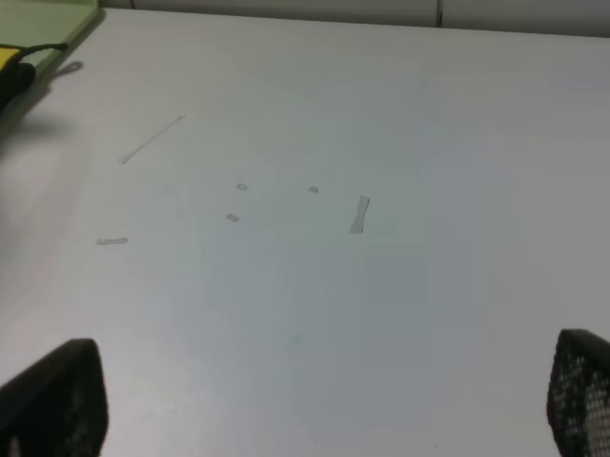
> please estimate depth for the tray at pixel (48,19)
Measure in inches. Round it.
27 inches
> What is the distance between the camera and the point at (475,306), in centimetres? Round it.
39 centimetres
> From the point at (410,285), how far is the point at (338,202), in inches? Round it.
4 inches
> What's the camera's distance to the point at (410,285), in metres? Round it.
0.40 metres
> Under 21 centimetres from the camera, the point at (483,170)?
No
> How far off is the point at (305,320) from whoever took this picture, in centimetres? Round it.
39 centimetres
